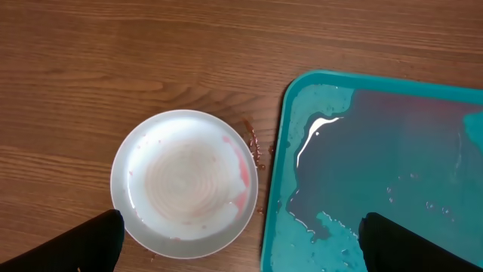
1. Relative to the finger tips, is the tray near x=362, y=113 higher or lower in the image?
The tray near x=362, y=113 is higher in the image.
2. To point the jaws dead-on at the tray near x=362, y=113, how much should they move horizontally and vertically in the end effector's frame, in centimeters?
The sideways and vertical offset from the gripper's axis to the tray near x=362, y=113 is 16.0 centimetres right and 4.4 centimetres down.
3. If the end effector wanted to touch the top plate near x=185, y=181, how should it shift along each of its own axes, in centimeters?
The gripper should go 7.6 centimetres left, 12.4 centimetres down and 19.4 centimetres forward.
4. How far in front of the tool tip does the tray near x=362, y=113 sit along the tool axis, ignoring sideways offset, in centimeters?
Roughly 23.7 centimetres ahead of the tips.
